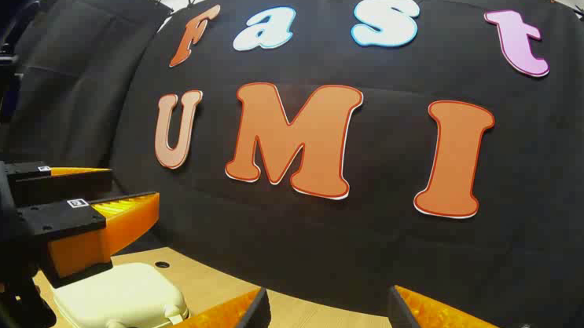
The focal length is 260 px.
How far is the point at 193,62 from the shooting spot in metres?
0.87

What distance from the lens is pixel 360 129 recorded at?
56.1cm

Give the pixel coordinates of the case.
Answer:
(120, 300)

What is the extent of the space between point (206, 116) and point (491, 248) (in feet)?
3.00

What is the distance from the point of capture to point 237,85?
73.5 centimetres

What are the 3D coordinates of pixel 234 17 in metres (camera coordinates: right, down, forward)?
(-0.249, -0.656, 0.822)

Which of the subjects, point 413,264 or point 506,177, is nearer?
point 506,177

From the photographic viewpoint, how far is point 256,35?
29.30 inches

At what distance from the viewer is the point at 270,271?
69.3cm

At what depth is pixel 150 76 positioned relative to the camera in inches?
40.79

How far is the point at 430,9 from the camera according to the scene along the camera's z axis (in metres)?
0.48

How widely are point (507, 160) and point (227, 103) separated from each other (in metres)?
0.78

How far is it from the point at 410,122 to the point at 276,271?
0.59 metres

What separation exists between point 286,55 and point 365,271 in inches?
27.77

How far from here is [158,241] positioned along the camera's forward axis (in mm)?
920

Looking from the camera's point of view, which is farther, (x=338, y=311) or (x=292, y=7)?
(x=292, y=7)

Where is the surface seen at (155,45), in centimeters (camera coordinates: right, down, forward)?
(-78.2, -74.4, 109.7)
